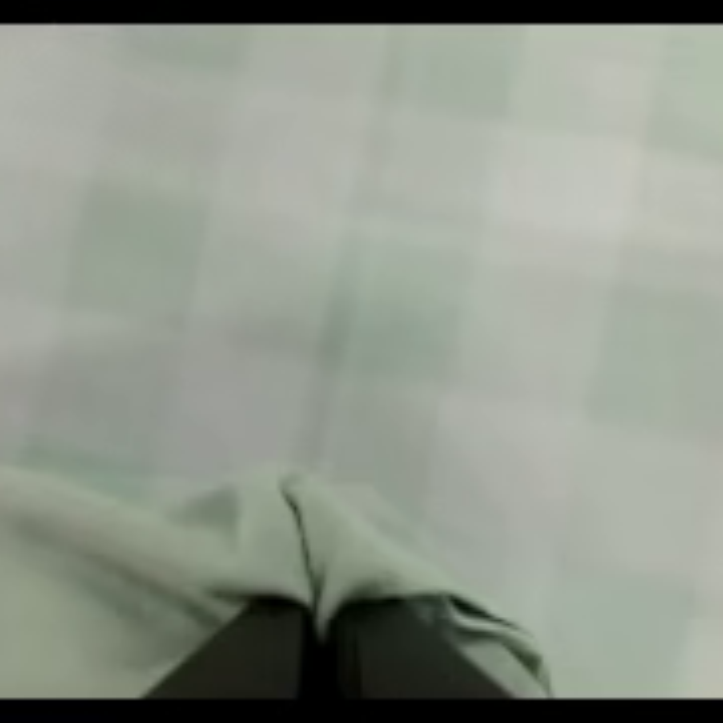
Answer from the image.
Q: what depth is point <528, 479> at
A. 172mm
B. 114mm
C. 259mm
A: C. 259mm
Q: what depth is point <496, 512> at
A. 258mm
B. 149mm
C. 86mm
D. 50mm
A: A. 258mm
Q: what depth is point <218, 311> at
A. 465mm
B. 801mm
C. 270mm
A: C. 270mm
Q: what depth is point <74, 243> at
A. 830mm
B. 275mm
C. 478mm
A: B. 275mm
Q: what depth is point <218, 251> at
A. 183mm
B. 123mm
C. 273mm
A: C. 273mm
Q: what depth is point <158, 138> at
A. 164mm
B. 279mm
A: B. 279mm
